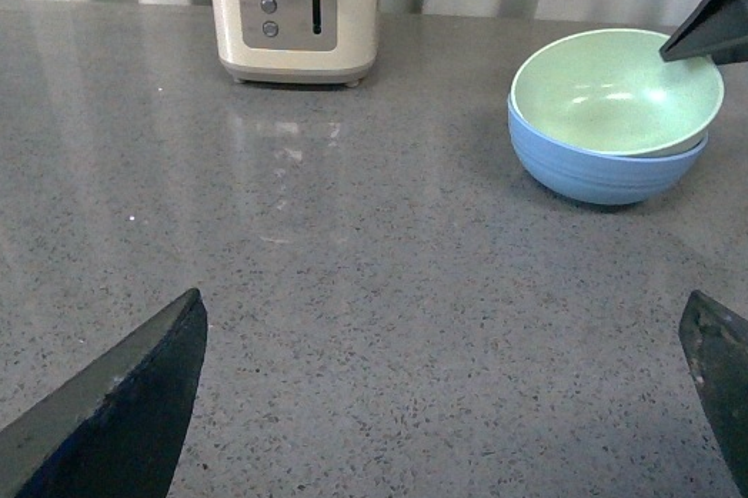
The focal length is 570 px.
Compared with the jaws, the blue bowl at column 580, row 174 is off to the right.
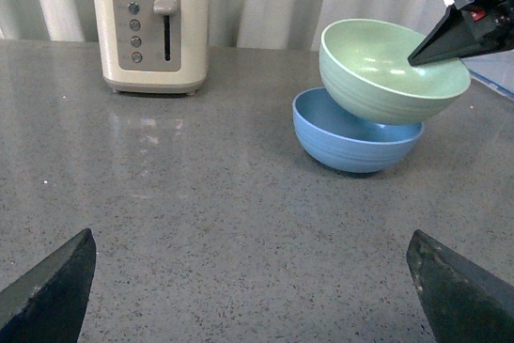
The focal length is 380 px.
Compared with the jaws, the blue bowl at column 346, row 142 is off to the right.
